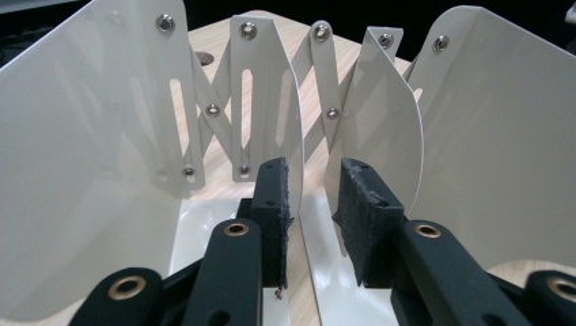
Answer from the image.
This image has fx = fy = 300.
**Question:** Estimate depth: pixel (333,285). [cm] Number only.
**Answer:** 21.9

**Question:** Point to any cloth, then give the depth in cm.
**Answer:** No cloth visible.

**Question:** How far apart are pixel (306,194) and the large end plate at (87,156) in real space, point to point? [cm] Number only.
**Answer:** 18.7

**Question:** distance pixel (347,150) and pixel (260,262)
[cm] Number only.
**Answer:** 15.4

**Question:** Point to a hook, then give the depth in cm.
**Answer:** No hook in this image.

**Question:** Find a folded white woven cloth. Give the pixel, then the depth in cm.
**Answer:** No folded white woven cloth in view.

